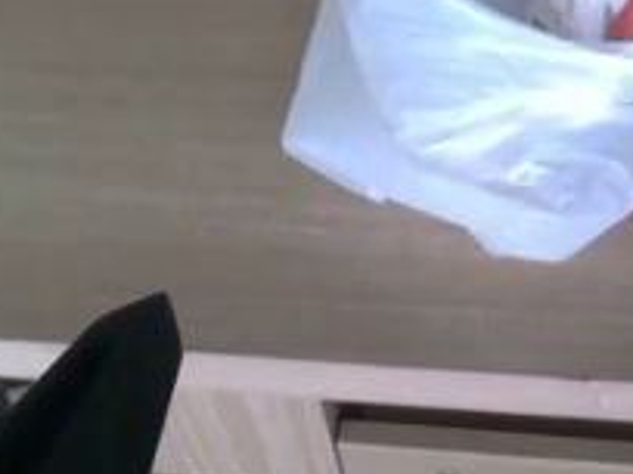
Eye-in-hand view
### What's the z-distance of the bag located at (476, 100) from the camera? (Unit: cm) Tell me briefly.
Its depth is about 38.1 cm.

### Say the depth of the surface at (466, 463). (Unit: cm) Tell me briefly.
The surface at (466, 463) sits about 48.2 cm away.

### Estimate the distance that separates the bag located at (476, 100) and the surface at (283, 26). (Unit: cm) Tell me briefly.
Estimated: 18.2 cm.

### Camera-to-surface at (420, 379) range? (Unit: cm) Tell me briefly.
About 39.8 cm from the camera.

### 20 cm: is the surface at (361, 212) farther than that from the camera?
yes

### Is the surface at (159, 255) more distant from the camera than 100 cm?
no

